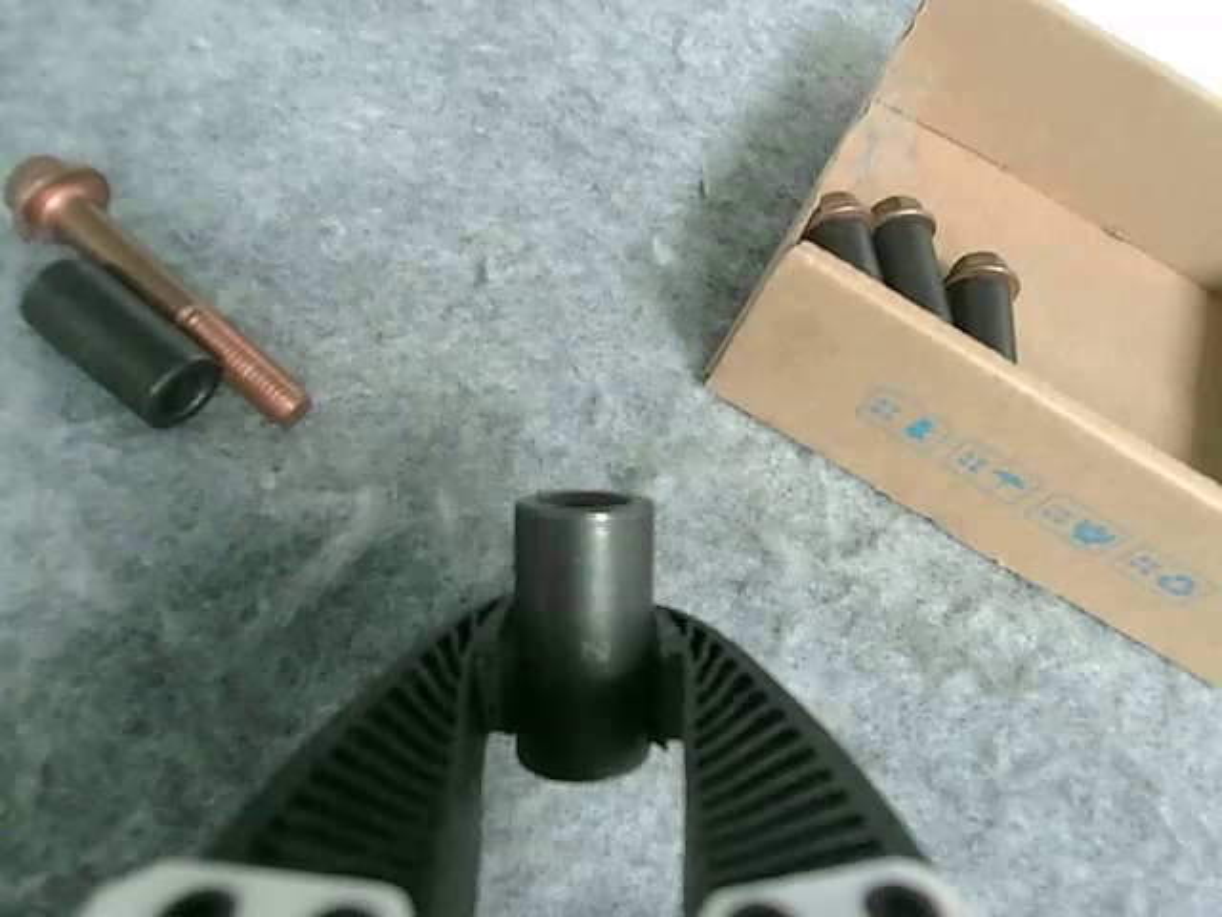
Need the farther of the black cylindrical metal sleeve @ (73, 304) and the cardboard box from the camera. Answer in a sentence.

The cardboard box is further.

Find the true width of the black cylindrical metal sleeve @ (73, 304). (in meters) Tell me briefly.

Close to 0.017 meters.

